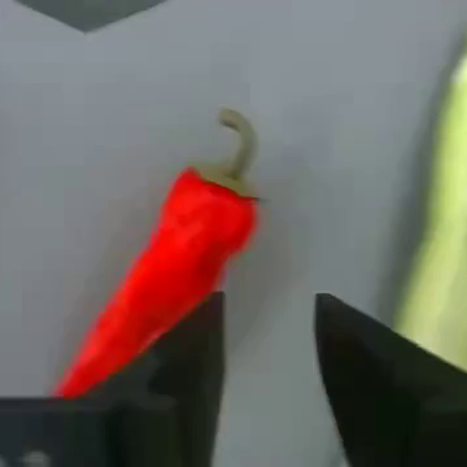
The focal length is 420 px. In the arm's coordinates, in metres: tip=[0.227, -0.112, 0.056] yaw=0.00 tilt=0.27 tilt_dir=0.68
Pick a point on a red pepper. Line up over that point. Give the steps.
Red pepper: at (208, 213)
Going straight down, the gripper lands at: (232, 264)
Gap right in the image ≈ -0.013 m
Gap up in the image ≈ 0.023 m
Image right, in the arm's axes = (cos(yaw), sin(yaw)) = (cos(0.00), sin(0.00)) = (1.000, 0.000)
Image up, in the arm's axes = (-sin(yaw), cos(yaw)) = (0.000, 1.000)
Move = gap right × image right + gap up × image up = -0.013 × (1.000, 0.000) + 0.023 × (0.000, 1.000) = (-0.013, 0.023) m
New position = tip + move = (0.227, -0.112) + (-0.013, 0.023) = (0.214, -0.089) m
Distance to move = √((-0.013)² + 0.023²) = 0.026 m
Lined up before moving (within 0.02 m)? 0.026 ≥ 0.02, so no
